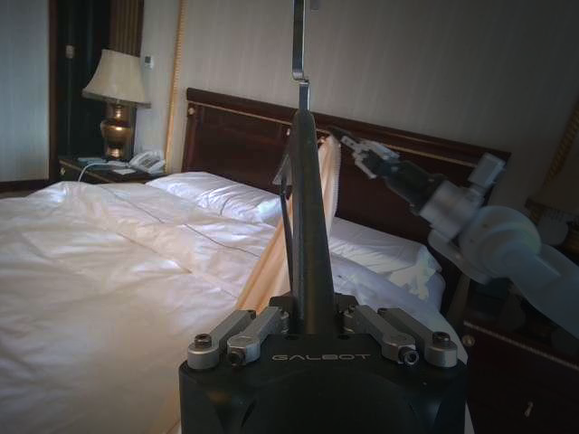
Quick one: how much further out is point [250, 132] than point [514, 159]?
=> around 0.58 meters
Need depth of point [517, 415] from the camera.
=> around 1.32 meters
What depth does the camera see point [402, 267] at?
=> around 1.48 meters
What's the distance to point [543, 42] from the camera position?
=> around 1.53 meters
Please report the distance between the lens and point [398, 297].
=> around 1.19 meters
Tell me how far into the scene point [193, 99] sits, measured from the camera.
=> around 2.37 meters
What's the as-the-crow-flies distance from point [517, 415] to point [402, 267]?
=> around 0.67 meters
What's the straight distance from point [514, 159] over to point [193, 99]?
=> around 1.91 meters
